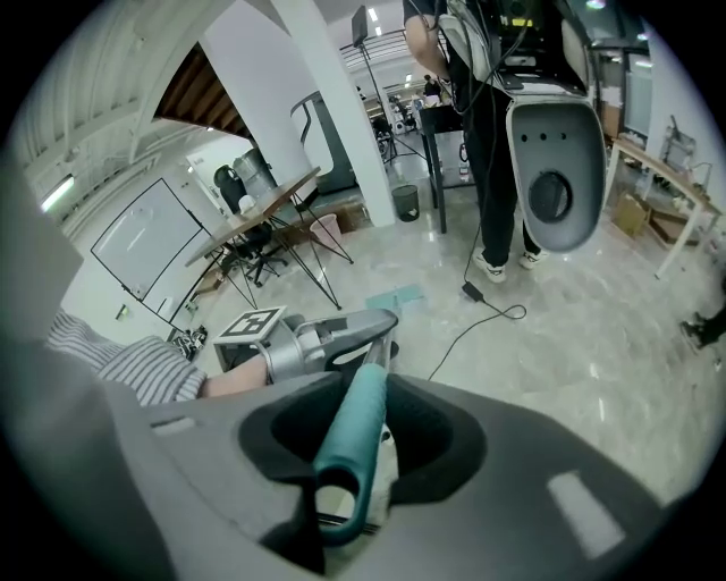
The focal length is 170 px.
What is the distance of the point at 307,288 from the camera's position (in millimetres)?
1378

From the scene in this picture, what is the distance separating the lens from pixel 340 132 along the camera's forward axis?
991mm

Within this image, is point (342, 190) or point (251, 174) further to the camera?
point (251, 174)

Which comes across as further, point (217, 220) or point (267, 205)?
point (217, 220)

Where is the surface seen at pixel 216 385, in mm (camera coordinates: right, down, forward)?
(-115, 74, 97)

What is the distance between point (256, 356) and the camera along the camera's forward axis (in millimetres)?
121

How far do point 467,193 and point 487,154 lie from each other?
50.68 inches

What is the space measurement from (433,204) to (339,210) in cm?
90.0

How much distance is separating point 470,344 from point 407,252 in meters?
0.766

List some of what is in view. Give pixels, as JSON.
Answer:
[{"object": "teal handle grip", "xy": [353, 427]}]

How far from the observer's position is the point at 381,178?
1.240 metres

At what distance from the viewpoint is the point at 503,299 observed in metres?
0.766

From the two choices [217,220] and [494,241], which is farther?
[217,220]

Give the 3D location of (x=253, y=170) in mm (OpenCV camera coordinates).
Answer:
(-1819, -1954, 2173)

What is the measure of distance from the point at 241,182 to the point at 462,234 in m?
2.095

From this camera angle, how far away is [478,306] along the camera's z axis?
797 millimetres

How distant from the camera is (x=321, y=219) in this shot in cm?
158.6

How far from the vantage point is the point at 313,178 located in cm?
182.2
